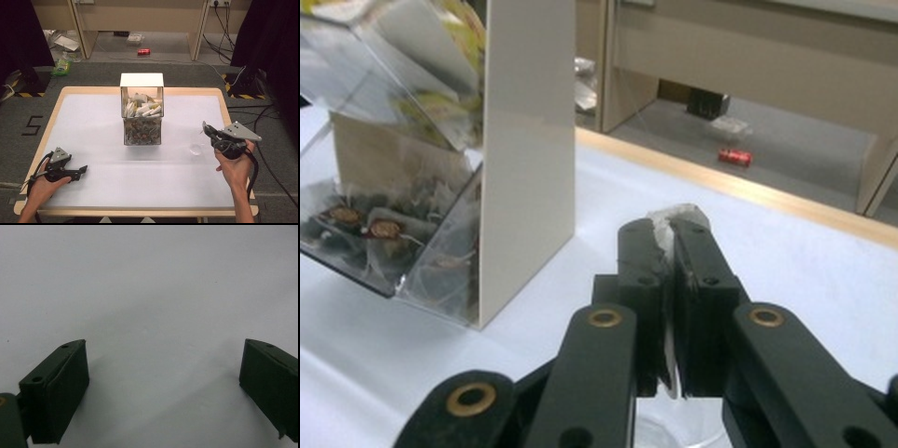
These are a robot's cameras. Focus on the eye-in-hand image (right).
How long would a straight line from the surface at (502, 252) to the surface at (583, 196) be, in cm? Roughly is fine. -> Roughly 15 centimetres
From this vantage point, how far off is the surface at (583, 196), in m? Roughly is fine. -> Roughly 0.42 metres
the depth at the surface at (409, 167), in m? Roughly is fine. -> Roughly 0.33 metres
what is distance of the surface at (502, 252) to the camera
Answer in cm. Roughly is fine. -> Roughly 28 centimetres
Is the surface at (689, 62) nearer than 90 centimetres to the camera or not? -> No
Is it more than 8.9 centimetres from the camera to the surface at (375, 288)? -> Yes
